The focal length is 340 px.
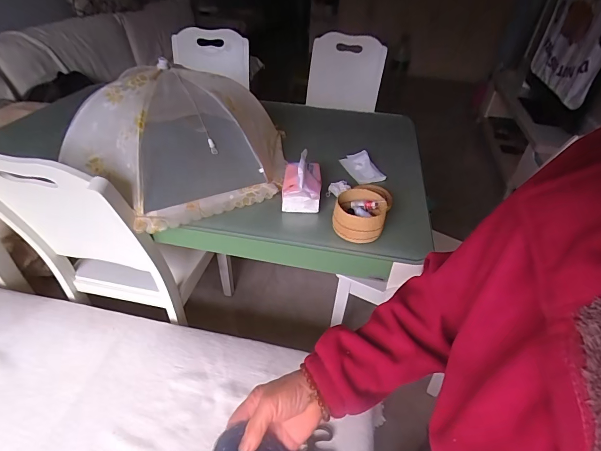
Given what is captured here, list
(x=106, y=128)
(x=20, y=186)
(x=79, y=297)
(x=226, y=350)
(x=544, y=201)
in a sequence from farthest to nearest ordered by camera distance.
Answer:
(x=79, y=297) → (x=226, y=350) → (x=106, y=128) → (x=20, y=186) → (x=544, y=201)

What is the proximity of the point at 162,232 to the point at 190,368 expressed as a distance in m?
0.368

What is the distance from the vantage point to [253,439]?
14.45 inches

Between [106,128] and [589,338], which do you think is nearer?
[589,338]

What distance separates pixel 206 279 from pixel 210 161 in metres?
0.602

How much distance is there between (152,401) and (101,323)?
0.926 feet

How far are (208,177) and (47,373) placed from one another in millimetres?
673

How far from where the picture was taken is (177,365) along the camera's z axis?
2.880 feet

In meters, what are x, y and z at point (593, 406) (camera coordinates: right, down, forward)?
(0.149, 0.092, 0.173)

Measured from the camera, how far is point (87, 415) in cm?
78.1

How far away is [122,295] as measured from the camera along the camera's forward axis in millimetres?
1075

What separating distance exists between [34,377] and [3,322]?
244 millimetres

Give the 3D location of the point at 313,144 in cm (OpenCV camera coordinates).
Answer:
(4.7, -28.5, 120.4)

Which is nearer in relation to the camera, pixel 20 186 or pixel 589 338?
pixel 589 338

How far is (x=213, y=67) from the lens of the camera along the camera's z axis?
1.953 meters

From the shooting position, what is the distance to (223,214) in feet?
2.650

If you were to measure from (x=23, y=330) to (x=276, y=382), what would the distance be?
3.027ft

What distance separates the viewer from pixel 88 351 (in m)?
0.891

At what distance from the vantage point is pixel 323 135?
122.9cm

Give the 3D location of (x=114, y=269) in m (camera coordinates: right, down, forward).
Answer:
(-0.547, 0.131, 1.003)

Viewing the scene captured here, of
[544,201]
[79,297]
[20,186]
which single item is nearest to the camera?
[544,201]

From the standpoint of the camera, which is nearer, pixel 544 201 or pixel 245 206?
pixel 544 201

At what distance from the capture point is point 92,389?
826mm
